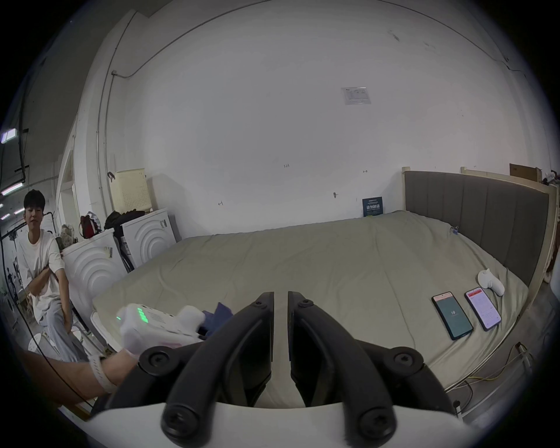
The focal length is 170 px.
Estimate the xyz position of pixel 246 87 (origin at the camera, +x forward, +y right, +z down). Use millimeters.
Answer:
(1080, -287, -1172)

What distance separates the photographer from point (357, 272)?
1.763 feet

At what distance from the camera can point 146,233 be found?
3.691ft

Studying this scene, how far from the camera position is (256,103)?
112.0 cm

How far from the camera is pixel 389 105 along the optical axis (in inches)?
36.29

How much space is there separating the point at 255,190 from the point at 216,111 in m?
0.823

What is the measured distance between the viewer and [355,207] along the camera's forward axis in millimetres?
1235

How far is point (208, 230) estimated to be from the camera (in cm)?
152.1

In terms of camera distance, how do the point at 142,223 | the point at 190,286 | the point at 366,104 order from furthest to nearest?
the point at 142,223, the point at 366,104, the point at 190,286

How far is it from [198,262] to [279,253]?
1.555ft

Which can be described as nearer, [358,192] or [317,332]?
[317,332]

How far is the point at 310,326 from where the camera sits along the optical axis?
0.069 m

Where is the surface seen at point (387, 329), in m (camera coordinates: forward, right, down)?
(0.291, 0.258, 0.254)

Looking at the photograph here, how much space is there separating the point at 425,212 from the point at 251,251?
110.6cm

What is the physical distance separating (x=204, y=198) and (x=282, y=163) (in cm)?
78.7

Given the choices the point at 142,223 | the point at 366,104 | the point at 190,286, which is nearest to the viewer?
the point at 190,286

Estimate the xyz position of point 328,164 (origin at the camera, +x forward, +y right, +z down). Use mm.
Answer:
(1181, 372, -456)

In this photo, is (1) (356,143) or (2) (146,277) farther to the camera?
(1) (356,143)

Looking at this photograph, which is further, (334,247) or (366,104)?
(366,104)

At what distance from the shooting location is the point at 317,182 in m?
1.233

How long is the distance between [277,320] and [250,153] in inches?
47.84

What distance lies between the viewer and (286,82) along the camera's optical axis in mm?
1028

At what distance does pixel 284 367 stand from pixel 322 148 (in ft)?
4.230
